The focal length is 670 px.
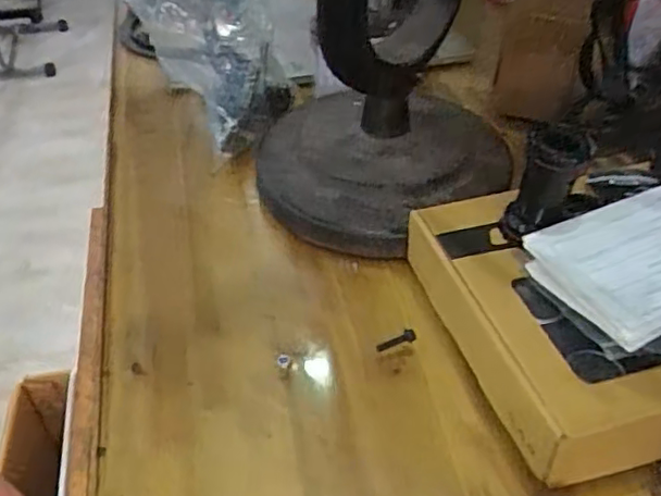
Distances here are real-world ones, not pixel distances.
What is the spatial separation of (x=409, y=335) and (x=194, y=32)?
1.282ft

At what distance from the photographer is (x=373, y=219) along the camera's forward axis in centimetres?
58.6

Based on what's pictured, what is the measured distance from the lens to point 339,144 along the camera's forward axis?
0.636 m

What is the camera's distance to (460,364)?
49.9cm

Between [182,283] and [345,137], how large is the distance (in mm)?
206

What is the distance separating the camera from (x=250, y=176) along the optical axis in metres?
0.668

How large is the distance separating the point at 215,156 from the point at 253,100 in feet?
0.239

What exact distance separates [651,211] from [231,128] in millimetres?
384

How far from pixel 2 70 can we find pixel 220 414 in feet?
8.019

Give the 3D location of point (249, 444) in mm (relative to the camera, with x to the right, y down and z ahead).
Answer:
(-54, 132, 451)

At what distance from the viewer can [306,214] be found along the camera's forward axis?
61.3cm

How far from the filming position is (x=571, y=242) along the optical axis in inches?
18.88

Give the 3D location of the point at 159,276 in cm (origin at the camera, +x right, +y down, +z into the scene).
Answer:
(-15.0, 2.5, 58.6)

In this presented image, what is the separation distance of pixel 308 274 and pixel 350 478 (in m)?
0.208

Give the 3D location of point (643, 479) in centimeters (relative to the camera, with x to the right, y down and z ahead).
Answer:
(20.0, 14.8, 43.0)

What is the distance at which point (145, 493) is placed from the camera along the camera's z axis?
43.0 cm

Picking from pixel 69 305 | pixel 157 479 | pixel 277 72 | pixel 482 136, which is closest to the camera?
pixel 157 479

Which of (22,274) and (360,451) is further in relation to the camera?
(22,274)

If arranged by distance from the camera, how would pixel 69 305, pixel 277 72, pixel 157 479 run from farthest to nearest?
pixel 69 305 > pixel 277 72 > pixel 157 479

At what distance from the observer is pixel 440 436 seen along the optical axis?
1.507 ft

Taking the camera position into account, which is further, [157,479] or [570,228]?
[570,228]

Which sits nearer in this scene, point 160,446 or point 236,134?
point 160,446

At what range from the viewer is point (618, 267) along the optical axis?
453mm
